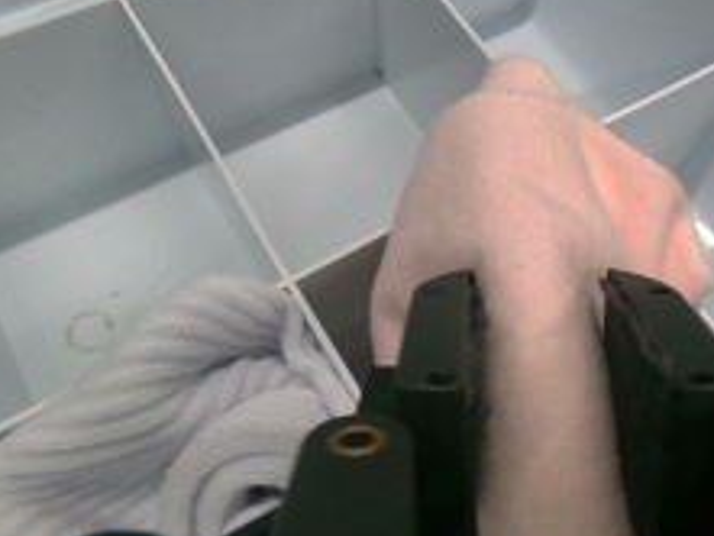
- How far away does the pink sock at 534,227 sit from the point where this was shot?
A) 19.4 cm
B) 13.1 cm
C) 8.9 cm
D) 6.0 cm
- C
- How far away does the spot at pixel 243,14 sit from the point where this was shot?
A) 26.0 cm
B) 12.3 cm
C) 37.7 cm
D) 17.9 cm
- D
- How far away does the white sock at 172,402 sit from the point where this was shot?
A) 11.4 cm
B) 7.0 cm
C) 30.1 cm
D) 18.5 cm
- A
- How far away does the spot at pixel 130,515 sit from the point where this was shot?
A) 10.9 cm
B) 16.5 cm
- A
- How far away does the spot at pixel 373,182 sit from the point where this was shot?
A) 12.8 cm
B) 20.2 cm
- B
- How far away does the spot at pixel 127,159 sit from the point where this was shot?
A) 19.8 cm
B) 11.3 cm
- A
